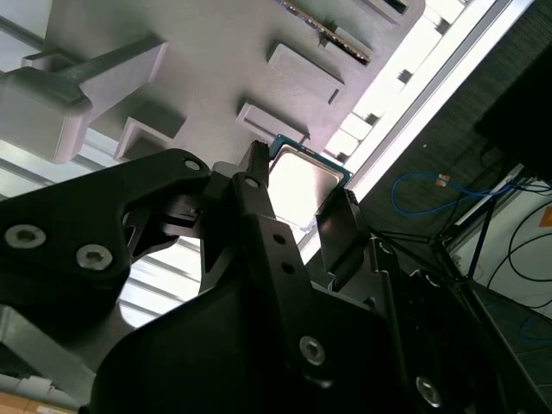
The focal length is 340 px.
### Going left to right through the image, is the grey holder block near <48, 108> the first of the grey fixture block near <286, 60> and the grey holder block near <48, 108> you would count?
yes

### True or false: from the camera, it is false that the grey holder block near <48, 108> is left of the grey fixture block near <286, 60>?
false

